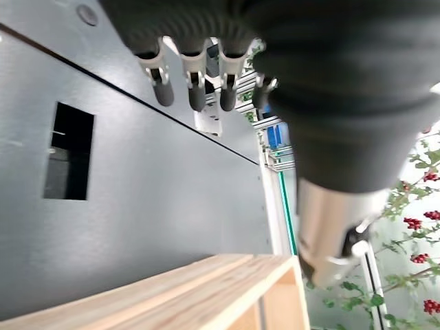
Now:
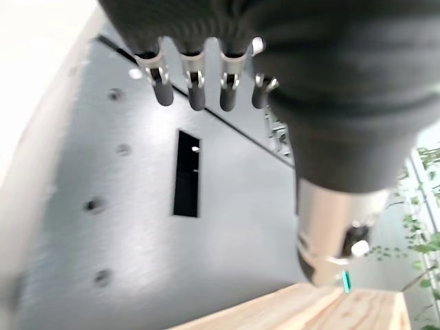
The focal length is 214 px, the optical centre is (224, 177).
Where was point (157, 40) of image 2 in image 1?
on the gripper
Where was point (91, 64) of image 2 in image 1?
out of view
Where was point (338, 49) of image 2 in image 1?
on the gripper
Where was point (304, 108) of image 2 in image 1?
on the gripper
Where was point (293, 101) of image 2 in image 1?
on the gripper
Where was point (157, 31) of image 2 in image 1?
on the gripper
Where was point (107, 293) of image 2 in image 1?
out of view
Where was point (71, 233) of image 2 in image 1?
out of view
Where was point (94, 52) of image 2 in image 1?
out of view
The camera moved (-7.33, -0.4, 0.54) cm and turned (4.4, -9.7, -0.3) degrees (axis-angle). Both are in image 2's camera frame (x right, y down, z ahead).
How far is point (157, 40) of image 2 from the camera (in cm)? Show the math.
Same point in image 1: it moves with the camera, so can't triangulate
Depth ~ 9.2 cm
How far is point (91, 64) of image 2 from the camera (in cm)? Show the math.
Same point in image 1: out of view, so can't triangulate
Depth ~ 18.8 cm
